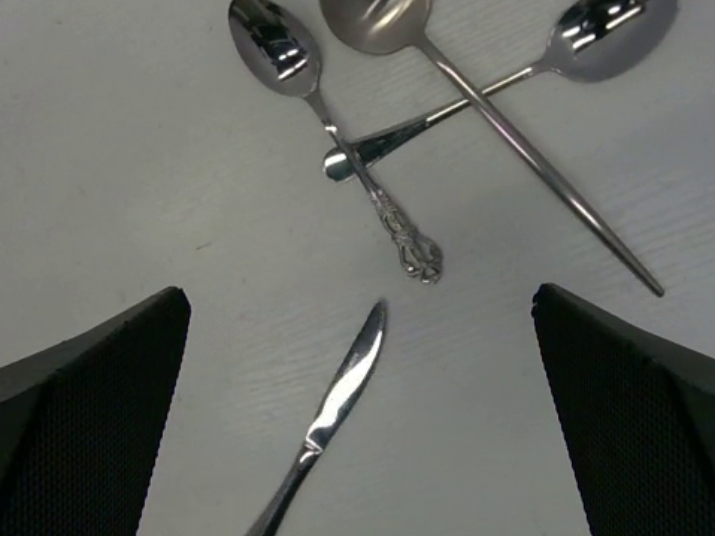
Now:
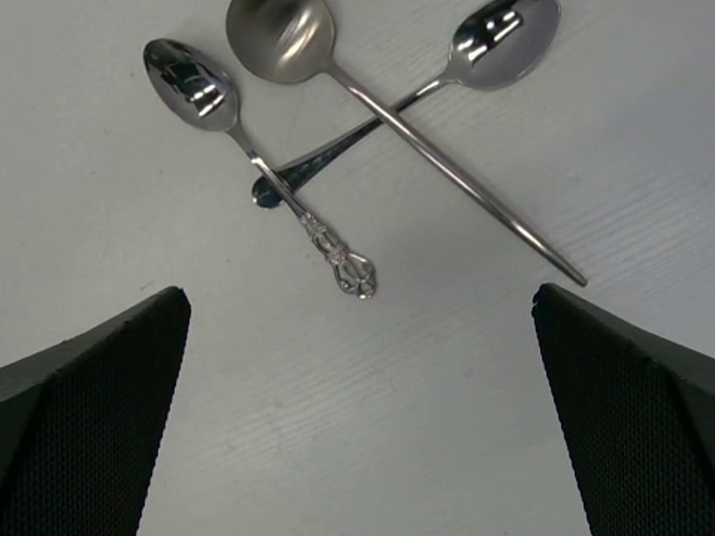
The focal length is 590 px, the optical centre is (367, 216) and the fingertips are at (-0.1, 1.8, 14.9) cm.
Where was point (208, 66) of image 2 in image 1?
[294, 28]
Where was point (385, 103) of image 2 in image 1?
[475, 85]
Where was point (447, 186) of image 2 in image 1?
[529, 178]
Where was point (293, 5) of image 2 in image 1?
out of view
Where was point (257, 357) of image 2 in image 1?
[308, 331]
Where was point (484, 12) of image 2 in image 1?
out of view
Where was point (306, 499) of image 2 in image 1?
[341, 477]
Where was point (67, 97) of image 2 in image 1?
[143, 46]
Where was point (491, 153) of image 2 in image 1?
[582, 148]
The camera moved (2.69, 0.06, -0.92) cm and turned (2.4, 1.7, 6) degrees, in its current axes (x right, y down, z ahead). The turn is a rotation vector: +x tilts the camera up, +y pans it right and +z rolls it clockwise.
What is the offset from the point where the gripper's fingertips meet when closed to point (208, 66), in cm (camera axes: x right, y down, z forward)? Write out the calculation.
Match in image 1: (294, 28)
Lens distortion: small
Corrected for the turn = (294, 28) rotated by (-2.4, -1.7, -6) degrees = (259, 64)
Shift in x = 259 - 208 = 51 px
Pixels from centre = 259 - 367 = -108 px
Depth = (focal length * move right - pixels from centre * move ahead) / shift = (590 * 2.69 - (-108) * (-0.92)) / 51 = (1587.1 - 99.36) / 51 = 1487.74 / 51 = 29.2 cm
Right of the camera = (x - centre x) * depth / focal length = (208 - 367) * 29.2 / 590 = -7.9 cm
Down from the camera = (y - centre y) * depth / focal length = (66 - 216) * 29.2 / 590 = -7.4 cm
Offset = (right, down, depth) - fingertips = (-7.9, -7.4, 29.2) - (-0.1, 1.8, 14.9) = (-7.8, -9.2, 14.3) cm
Would the fingertips close on that exact spot? no
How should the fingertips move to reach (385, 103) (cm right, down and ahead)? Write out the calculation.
Match in image 1: (475, 85)
Lens distortion: small
Corrected for the turn = (475, 85) rotated by (-2.4, -1.7, -6) degrees = (443, 102)
Shift in x = 443 - 385 = 58 px
Pixels from centre = 443 - 367 = 76 px
Depth = (focal length * move right - pixels from centre * move ahead) / shift = (590 * 2.69 - 76 * (-0.92)) / 58 = (1587.1 - (-69.92)) / 58 = 1657.02 / 58 = 28.6 cm
Right of the camera = (x - centre x) * depth / focal length = (385 - 367) * 28.6 / 590 = 0.9 cm
Down from the camera = (y - centre y) * depth / focal length = (103 - 216) * 28.6 / 590 = -5.5 cm
Offset = (right, down, depth) - fingertips = (0.9, -5.5, 28.6) - (-0.1, 1.8, 14.9) = (1.0, -7.3, 13.7) cm
Would the fingertips close on that exact spot? no
